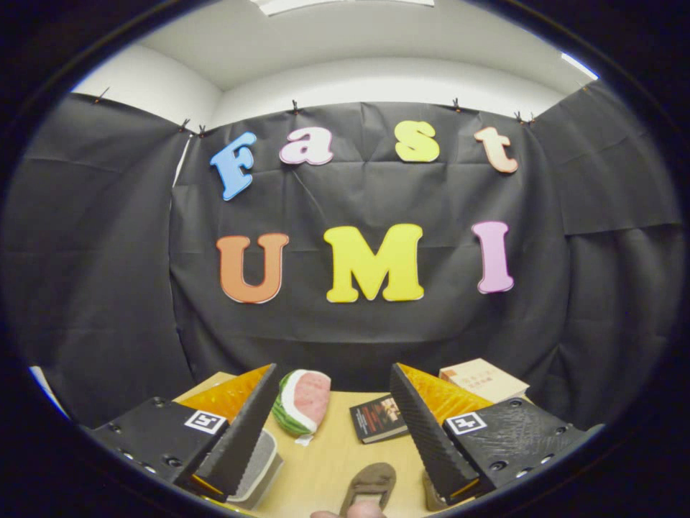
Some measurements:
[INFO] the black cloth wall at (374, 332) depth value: 0.786 m
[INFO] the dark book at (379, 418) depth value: 0.460 m
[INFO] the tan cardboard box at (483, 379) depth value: 0.478 m
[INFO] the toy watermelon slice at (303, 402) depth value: 0.478 m
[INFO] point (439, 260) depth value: 0.789 m
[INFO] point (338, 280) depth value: 0.827 m
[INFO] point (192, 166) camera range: 0.944 m
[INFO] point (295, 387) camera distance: 0.526 m
